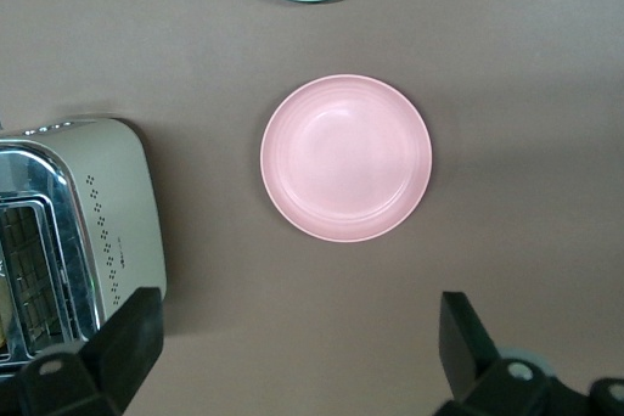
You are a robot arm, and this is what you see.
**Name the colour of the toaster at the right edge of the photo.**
The toaster is at the left edge, not the right, and it is pale greenish-cream with shiny chrome.

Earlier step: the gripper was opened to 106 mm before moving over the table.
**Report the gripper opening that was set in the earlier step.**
106 mm

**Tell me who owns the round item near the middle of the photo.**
I can't tell who owns it from a photo.

**Estimate the distance from the camera to the pink plate at (347, 156).**
Approx. 565 millimeters.

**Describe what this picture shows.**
A pink round plate lies on a plain grey-beige surface with a pale, chrome-trimmed toaster at the left and black gripper fingers at the bottom.

